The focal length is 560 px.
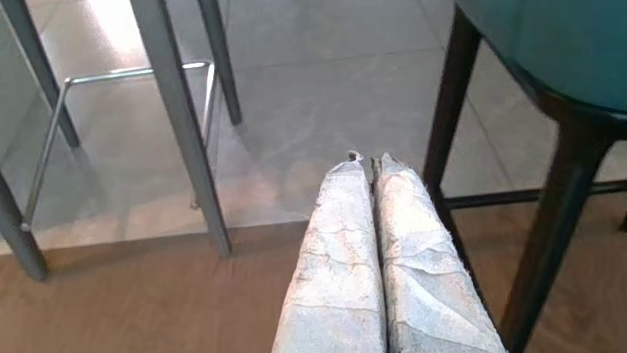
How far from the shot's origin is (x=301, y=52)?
5.389 feet

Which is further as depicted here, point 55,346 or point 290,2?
point 290,2

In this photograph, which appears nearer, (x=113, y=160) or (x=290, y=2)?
(x=113, y=160)

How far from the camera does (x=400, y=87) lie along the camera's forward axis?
146.6cm

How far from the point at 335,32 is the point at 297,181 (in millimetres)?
673

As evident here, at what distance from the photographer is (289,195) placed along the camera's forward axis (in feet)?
3.906

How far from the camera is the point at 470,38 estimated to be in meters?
0.684

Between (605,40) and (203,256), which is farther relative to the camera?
(203,256)

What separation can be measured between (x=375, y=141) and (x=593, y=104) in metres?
0.912

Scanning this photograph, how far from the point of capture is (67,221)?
3.867ft

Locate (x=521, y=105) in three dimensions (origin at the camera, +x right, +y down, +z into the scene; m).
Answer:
(0.510, -0.173, 1.364)

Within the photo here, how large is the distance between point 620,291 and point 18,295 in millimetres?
1085

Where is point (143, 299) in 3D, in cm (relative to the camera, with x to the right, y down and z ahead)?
(-30.9, 22.4, 101.5)

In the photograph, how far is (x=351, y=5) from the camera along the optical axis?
183.7 cm

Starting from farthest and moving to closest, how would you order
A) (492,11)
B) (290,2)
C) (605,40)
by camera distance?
(290,2), (492,11), (605,40)

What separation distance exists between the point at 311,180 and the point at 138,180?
39.1cm

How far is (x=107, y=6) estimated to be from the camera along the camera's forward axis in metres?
1.992

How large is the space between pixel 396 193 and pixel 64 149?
1397mm

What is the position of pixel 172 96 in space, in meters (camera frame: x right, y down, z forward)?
(-0.207, -0.118, 0.839)

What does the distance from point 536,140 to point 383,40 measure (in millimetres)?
590

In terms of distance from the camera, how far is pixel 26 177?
131.4cm

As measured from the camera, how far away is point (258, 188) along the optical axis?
3.977 feet

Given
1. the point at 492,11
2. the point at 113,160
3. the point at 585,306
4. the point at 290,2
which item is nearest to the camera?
the point at 492,11
